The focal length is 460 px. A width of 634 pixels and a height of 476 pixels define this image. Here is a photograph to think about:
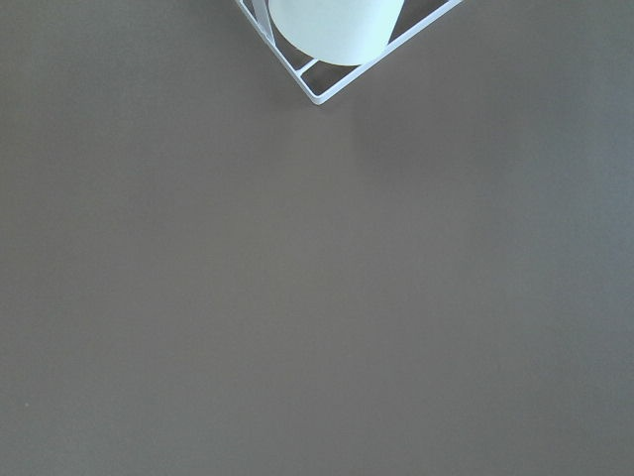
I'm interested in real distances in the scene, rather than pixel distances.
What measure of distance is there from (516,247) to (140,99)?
0.311m

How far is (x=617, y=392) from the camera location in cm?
33.5

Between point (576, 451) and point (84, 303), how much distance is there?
378 mm

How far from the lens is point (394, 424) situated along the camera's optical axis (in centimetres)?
33.6

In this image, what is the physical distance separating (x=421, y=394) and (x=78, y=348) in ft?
0.844

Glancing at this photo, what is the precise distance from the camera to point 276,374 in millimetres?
341

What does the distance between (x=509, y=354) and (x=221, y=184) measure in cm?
25.0

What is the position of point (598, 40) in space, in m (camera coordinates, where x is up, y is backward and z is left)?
(0.157, -0.358, -0.220)

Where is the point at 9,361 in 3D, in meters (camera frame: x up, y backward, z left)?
(-0.091, -0.346, 0.232)

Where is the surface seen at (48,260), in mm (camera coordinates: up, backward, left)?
(-15, -351, 206)

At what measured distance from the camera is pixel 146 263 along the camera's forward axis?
1.147ft

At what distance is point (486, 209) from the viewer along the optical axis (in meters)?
0.348

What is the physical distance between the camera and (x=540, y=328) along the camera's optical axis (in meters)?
0.340

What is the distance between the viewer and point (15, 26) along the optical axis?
1.209 ft

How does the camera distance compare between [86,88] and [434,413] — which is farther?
[86,88]

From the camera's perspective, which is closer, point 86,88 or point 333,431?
point 333,431

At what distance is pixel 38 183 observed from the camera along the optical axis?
0.357 metres

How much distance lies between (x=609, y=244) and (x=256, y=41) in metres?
0.312

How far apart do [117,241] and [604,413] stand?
1.257 ft

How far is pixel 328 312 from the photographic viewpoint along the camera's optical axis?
34.4 cm
